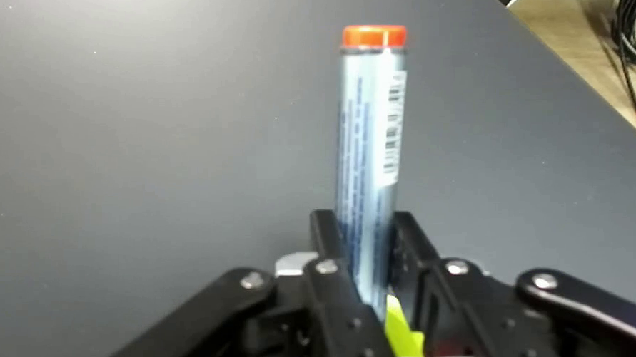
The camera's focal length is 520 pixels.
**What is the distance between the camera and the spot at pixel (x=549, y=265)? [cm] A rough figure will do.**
Around 35 centimeters

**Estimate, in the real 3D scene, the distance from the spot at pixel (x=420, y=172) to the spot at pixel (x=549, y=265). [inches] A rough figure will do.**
Around 4 inches

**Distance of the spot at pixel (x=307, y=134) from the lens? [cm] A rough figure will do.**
Around 36 centimeters

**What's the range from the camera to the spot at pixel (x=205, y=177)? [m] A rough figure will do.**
Around 0.35 meters

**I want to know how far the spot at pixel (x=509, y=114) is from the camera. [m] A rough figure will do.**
Around 0.37 meters

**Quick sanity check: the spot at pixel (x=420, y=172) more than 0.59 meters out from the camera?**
Nope

